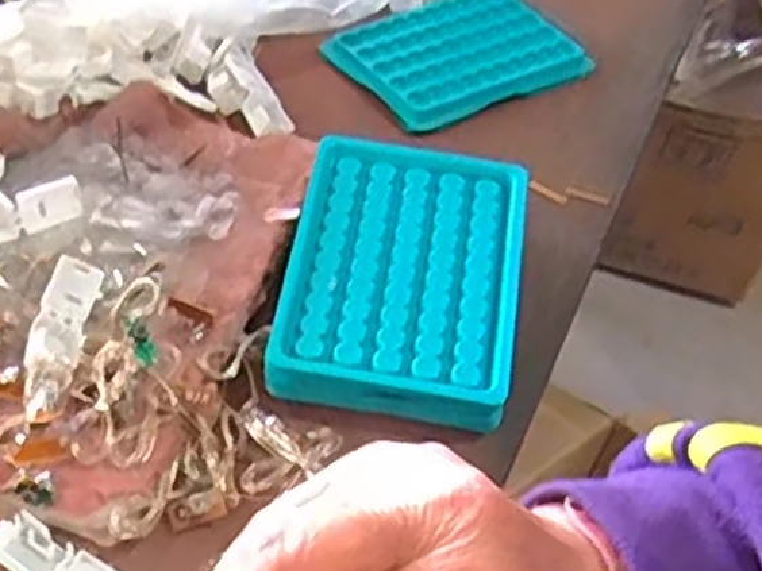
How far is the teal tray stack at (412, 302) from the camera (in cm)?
43.8
